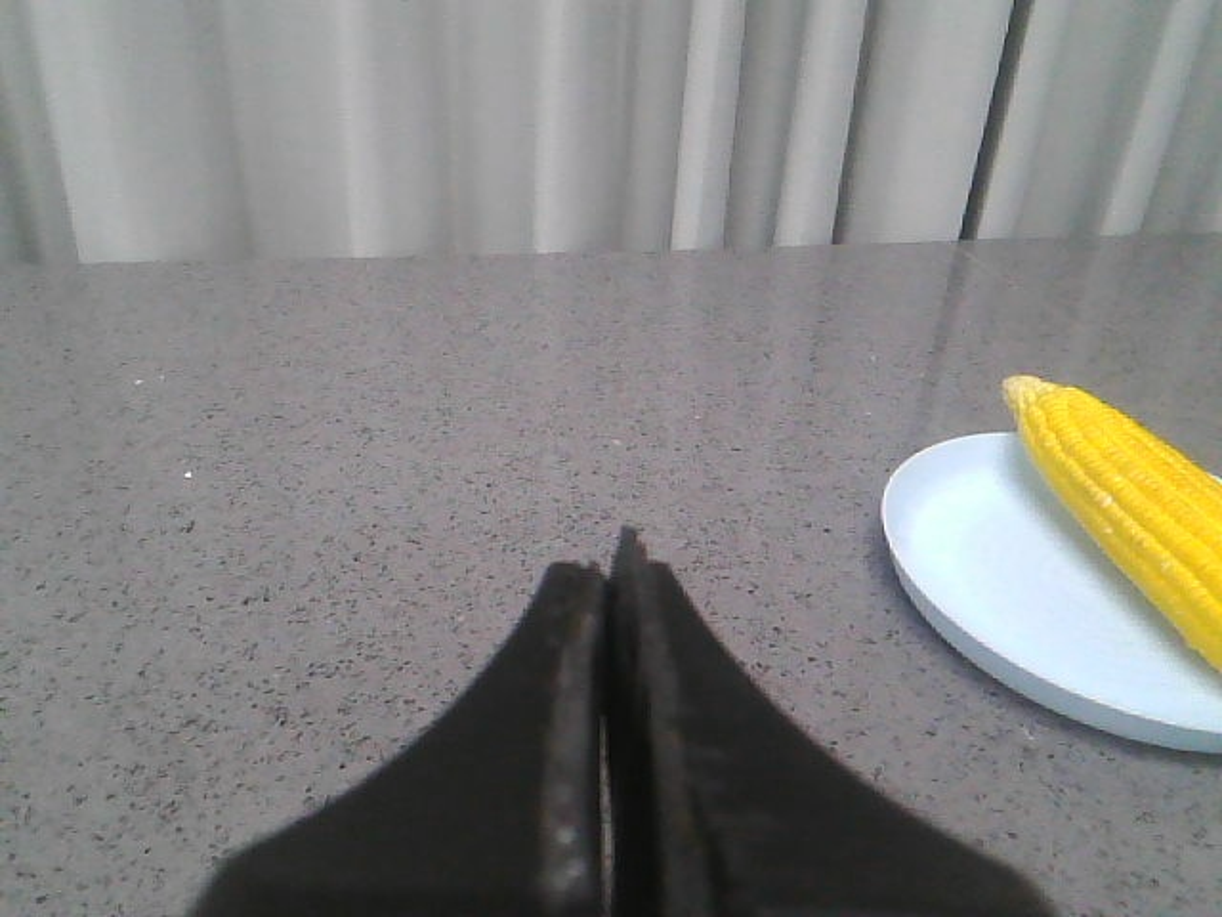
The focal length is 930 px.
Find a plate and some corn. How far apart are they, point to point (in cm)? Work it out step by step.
Plate: at (999, 568), depth: about 38.7 cm
Corn: at (1135, 491), depth: about 36.7 cm
Gap across the image: about 5.5 cm
Depth gap = 38.7 - 36.7 = 2.0 cm
Total distance = sqrt(gap across the image^2 + depth gap^2) = sqrt(5.5^2 + 2.0^2) = 5.9 cm
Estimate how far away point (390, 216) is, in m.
0.671
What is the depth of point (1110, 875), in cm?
27.0
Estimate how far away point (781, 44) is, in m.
0.673
